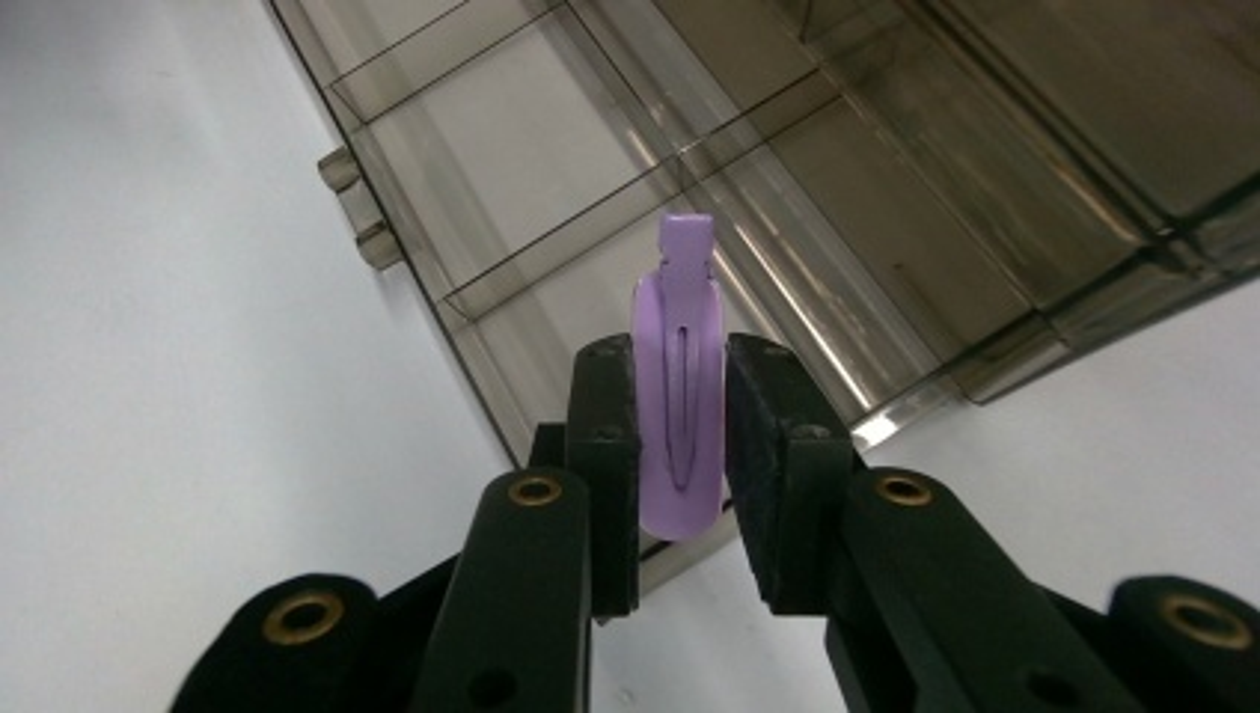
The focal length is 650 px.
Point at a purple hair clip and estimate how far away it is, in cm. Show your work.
Position in the image: (679, 408)
Edge pixels: (677, 215), (677, 539)
Span in pixels = 539 − 215 = 324 px
True span ≈ 4.8 cm
Distance = focal length × true span / span in pixels = 650 × 4.8 / 324 = 9.6 cm
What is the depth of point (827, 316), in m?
0.155
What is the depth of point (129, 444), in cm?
16.9
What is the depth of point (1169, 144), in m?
0.078
